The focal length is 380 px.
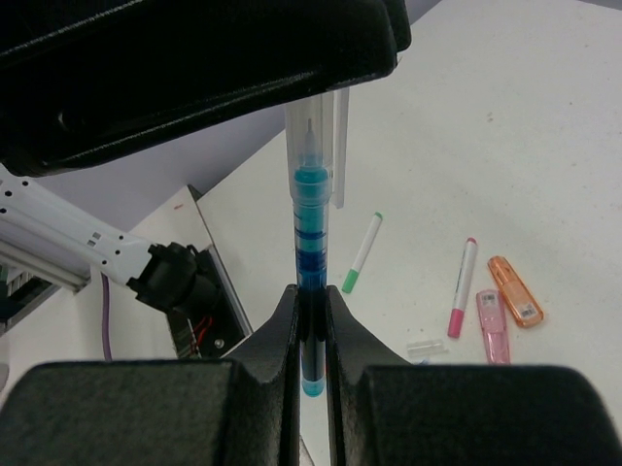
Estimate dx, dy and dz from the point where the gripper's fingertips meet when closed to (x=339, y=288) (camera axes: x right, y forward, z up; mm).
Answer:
(30, 367, -49)

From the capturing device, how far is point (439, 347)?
0.422 meters

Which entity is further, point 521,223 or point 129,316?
point 129,316

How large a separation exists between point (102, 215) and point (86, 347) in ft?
0.816

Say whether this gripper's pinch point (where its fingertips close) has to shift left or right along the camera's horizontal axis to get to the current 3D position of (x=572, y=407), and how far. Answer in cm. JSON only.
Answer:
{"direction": "right", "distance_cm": 2.3}

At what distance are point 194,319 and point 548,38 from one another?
0.684 meters

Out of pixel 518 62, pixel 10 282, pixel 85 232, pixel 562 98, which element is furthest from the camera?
pixel 10 282

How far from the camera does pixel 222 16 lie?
0.215ft

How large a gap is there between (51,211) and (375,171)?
1.402 ft

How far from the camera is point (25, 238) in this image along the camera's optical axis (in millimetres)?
690

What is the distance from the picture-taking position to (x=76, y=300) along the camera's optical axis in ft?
2.506

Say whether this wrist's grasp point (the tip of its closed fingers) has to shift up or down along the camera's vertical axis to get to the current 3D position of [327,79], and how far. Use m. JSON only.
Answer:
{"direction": "up", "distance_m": 0.046}

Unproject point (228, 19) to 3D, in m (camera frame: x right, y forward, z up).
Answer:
(-0.016, 0.065, 0.038)

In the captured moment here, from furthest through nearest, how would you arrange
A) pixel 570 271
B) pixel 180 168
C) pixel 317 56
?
pixel 180 168 > pixel 570 271 > pixel 317 56

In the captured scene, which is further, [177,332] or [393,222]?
[177,332]

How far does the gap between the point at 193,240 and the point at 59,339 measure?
333mm

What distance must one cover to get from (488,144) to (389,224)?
17.6 centimetres

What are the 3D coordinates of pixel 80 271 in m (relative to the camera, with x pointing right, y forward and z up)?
(-0.492, 0.781, -0.067)

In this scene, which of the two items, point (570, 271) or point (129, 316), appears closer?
point (570, 271)

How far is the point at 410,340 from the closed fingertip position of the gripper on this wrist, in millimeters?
326

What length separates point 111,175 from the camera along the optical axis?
0.700m

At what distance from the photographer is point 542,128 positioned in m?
0.500

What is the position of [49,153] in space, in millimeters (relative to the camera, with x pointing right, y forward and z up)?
(-58, 81, 18)

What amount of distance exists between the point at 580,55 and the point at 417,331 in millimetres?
453

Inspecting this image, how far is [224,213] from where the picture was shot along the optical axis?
70.3 cm

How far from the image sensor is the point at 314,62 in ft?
0.219

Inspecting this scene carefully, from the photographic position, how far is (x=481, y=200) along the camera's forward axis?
1.604 ft
